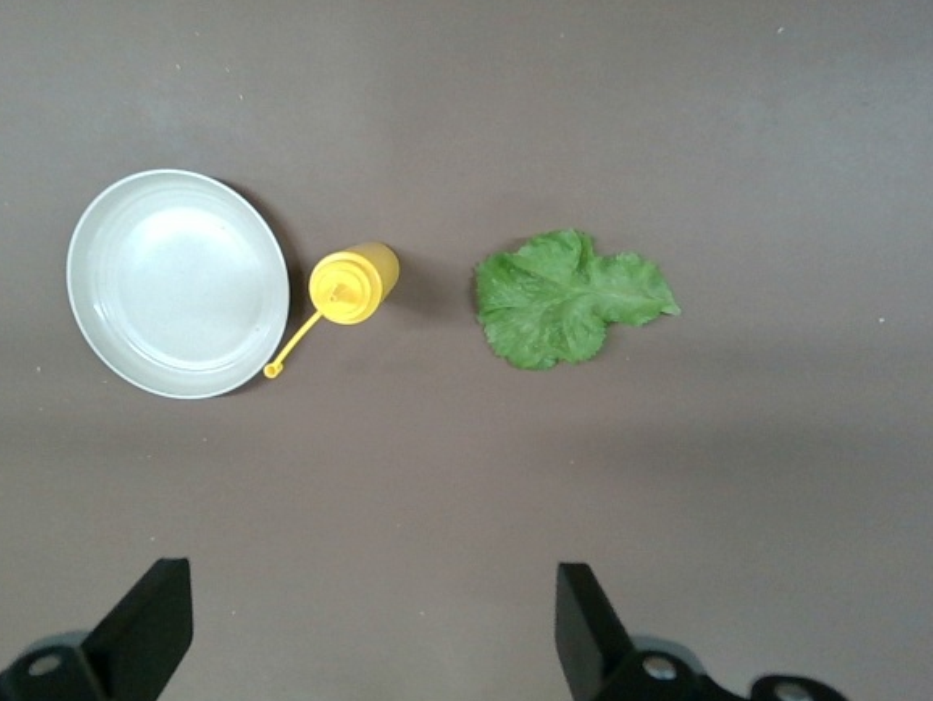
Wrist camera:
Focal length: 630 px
Along the hand's own axes, what displacement gets it to the leaf?
=> Right 4.9 in, up 2.5 in, forward 14.6 in.
Lateral shift needed to align the end effector with the yellow squeeze bottle?
=> Left 1.3 in.
gripper pushed 6.1 in where it points... still short of the yellow squeeze bottle? (Y/N)
=> Y.
Tell me whether the hand should shift up or down, as the wrist camera sees it, to point at the yellow squeeze bottle.
=> Up.
